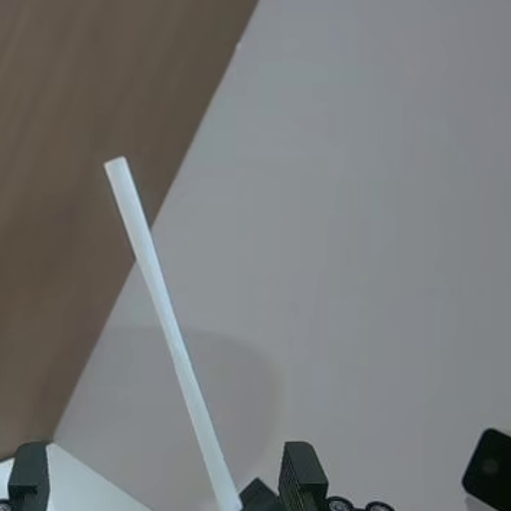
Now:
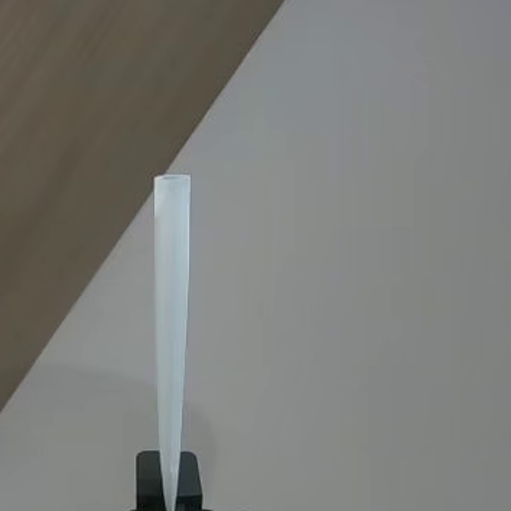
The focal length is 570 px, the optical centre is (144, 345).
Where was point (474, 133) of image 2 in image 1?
[492, 36]
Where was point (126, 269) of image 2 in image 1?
[173, 230]
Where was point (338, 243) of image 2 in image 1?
[368, 171]
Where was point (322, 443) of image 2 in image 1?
[377, 364]
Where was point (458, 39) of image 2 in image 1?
out of view
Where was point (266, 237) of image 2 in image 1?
[298, 178]
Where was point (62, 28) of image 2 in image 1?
[71, 31]
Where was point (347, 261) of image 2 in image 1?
[378, 188]
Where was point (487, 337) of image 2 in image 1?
out of view
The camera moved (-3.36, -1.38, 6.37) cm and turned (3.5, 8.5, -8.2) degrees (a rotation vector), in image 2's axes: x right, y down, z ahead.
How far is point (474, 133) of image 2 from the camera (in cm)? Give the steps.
In image 1: (492, 36)
Lens distortion: too large to triangulate
Depth ≈ 58.3 cm
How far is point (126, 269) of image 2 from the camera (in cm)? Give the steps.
In image 1: (173, 230)
Lens distortion: small
Without the rotation = (173, 230) rotated by (-3.5, -8.5, 8.2) degrees = (102, 265)
Shift in x = 102 − 126 = -24 px
Pixels from centre = 102 − 144 = -42 px
Depth = (focal length × move right − pixels from centre × move ahead) ÷ shift = (570 × (-3.36) − (-42) × 6.37) ÷ (-24) = (-1915.2 − (-267.54)) ÷ (-24) = -1647.66 ÷ (-24) = 68.7 cm
